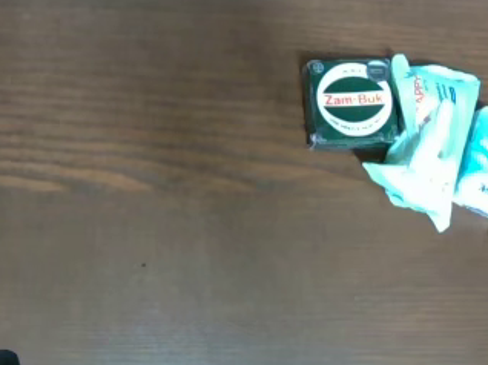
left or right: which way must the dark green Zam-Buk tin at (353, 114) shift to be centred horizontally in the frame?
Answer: left
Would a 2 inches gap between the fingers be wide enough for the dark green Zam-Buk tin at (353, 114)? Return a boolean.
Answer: false
